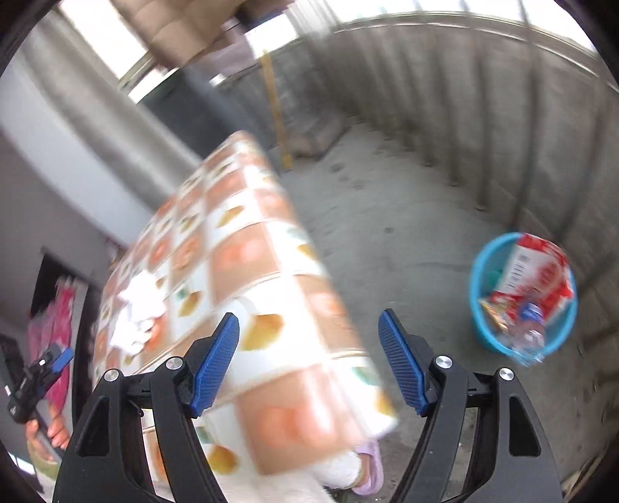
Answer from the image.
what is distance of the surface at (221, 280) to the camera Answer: 261 millimeters
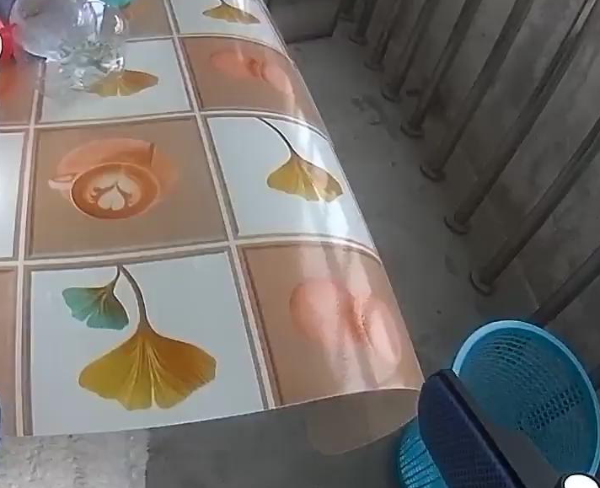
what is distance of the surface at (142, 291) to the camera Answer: 214 millimeters
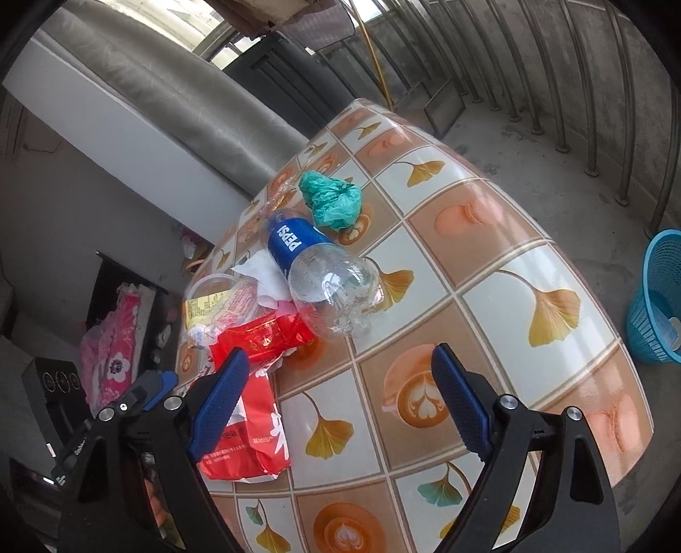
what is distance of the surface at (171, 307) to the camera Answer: 2118 millimeters
